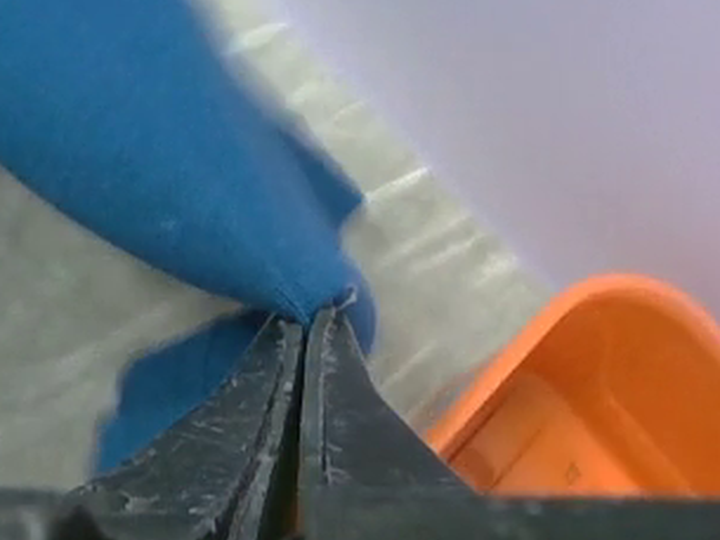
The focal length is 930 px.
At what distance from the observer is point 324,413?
100 millimetres

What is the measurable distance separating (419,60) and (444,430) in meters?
0.278

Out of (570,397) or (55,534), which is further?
(570,397)

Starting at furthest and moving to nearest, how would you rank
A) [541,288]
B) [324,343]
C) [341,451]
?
[541,288], [324,343], [341,451]

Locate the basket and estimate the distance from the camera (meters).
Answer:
[676,387], 0.552 meters

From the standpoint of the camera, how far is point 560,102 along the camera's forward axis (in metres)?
0.569

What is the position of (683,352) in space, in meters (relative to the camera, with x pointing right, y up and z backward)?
(0.181, -0.046, -0.527)

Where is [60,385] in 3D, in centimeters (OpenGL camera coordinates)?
(-17.2, -6.6, -53.3)

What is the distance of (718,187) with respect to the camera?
53.9cm

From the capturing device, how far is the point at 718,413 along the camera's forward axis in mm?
543

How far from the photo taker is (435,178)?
2.248 ft

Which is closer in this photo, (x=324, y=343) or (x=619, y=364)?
(x=324, y=343)

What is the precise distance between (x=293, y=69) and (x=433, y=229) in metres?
0.154

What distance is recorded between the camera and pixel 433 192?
0.681 meters

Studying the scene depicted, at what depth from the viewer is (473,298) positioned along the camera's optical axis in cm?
66.6

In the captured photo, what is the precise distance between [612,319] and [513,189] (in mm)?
149

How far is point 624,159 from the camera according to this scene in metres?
0.569

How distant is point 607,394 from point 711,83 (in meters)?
0.207
